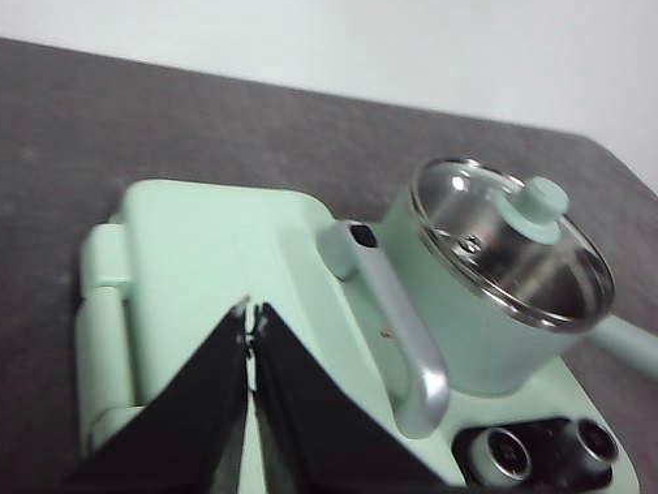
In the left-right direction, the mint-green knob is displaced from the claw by 18.8 cm to the right.
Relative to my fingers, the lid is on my right.
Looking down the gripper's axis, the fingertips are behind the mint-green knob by 26.3 cm.
